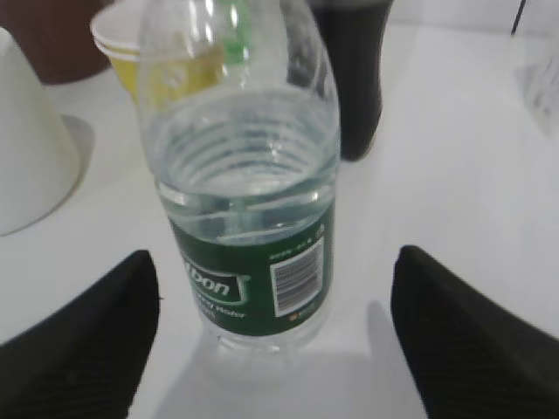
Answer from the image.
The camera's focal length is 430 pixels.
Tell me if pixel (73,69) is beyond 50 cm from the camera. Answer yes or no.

no

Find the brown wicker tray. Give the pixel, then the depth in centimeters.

can't see any brown wicker tray

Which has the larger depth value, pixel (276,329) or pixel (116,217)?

pixel (116,217)

